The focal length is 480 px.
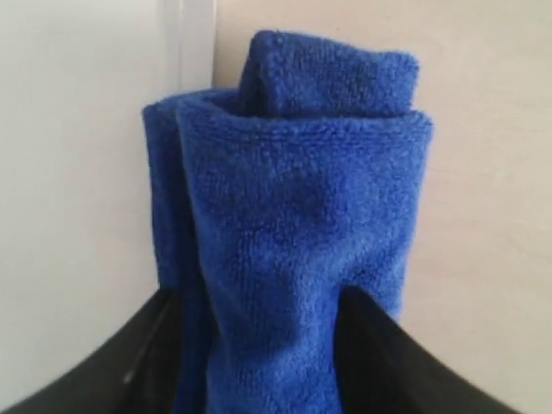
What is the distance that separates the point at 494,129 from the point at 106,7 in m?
0.13

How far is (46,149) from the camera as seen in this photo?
0.15 m

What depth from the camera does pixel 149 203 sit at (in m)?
0.16

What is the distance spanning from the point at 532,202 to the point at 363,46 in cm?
8.0

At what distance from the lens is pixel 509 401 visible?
187mm

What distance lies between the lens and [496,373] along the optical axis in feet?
0.60

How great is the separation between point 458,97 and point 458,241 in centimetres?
5.0

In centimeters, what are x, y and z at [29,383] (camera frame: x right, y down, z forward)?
(-8.7, 6.2, 16.9)

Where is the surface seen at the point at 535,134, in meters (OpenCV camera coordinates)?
(0.087, -0.024, 0.163)

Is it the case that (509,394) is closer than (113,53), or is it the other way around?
(113,53)

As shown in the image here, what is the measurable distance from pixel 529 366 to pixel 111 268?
0.16 m

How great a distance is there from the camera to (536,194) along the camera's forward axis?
0.17 m

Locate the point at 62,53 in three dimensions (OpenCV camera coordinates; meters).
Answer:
(-0.065, -0.047, 0.145)

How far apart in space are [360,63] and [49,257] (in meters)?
0.12

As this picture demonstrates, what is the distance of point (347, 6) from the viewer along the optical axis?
149 mm

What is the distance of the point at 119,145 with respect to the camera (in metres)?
0.15

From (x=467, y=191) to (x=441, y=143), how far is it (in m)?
0.02

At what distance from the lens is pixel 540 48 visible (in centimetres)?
15.7

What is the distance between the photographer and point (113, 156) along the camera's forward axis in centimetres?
15.3
